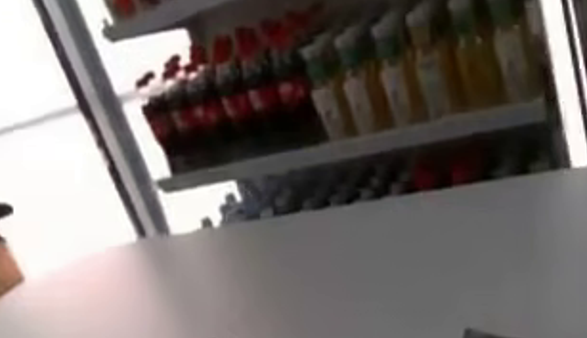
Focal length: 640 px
depth of the point at [417, 293] - 481 millimeters
distance from camera to the point at [440, 33] - 1144 millimeters
camera range to the point at [547, 174] - 595 millimeters
the point at [463, 256] distance to camera - 508 millimeters
distance between the point at [440, 33] and the point at [417, 293] - 763 millimeters
more remote of the point at [568, 316] and the point at [262, 42] - the point at [262, 42]
